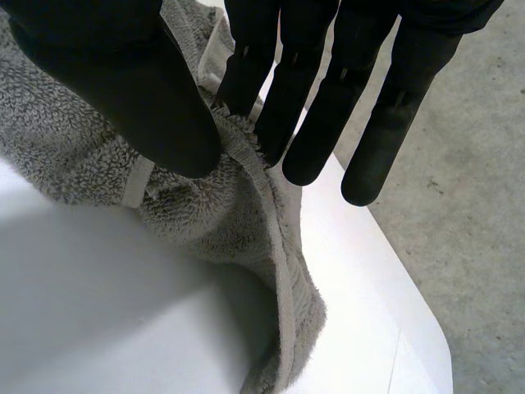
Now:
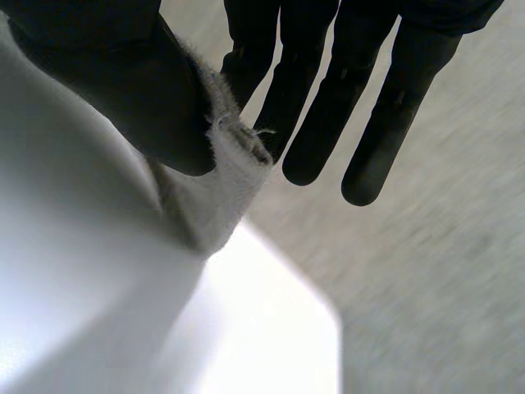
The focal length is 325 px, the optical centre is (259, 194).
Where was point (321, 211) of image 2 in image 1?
[486, 211]
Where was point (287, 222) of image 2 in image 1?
[436, 214]
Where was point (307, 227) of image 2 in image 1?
[460, 225]
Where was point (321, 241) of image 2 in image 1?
[473, 246]
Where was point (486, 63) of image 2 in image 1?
out of view
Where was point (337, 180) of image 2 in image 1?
[524, 181]
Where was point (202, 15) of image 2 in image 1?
out of view
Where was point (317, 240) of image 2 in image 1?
[469, 243]
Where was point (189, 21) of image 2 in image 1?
out of view
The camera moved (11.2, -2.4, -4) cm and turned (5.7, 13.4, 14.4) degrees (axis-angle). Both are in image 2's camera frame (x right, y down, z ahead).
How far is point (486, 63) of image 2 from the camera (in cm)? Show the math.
Same point in image 1: out of view, so can't triangulate
Estimated depth ≈ 47.2 cm
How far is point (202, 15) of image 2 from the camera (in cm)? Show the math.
Same point in image 1: out of view, so can't triangulate
Estimated depth ≈ 55.9 cm
